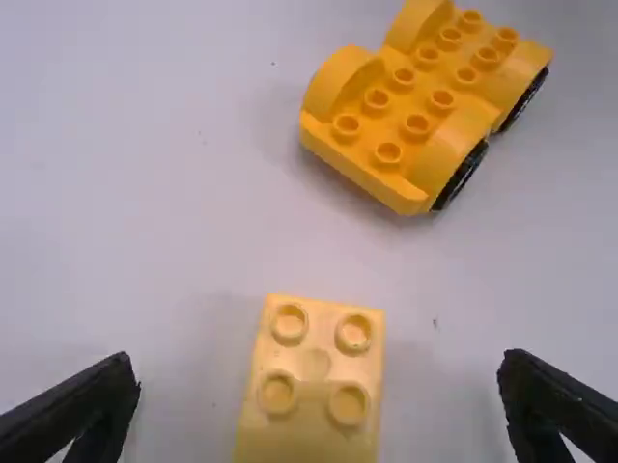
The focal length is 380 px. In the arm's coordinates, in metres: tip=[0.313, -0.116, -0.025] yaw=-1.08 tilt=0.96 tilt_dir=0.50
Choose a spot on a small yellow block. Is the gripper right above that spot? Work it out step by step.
Small yellow block: pixel (314, 387)
Where the gripper would land: (319, 371)
Error right in the picture ≈ -0.001 m
Error up in the picture ≈ -0.004 m
Picture right, in the arm's axes = (cos(yaw), sin(yaw)) = (cos(-1.08), sin(-1.08)) = (0.471, -0.882)
Picture up, in the arm's axes = (-sin(yaw), cos(yaw)) = (0.882, 0.471)
Move = error right * picture right + error up * picture up = -0.001 * (0.471, -0.882) + (-0.004) * (0.882, 0.471) = (-0.004, -0.001) m
Goal = tip + move = (0.313, -0.116) + (-0.004, -0.001) = (0.309, -0.117) m
Distance to move = sqrt((-0.004)^2 + (-0.001)^2) = 0.004 m
Lined up (within 0.02 m)? 0.004 < 0.02, so yes
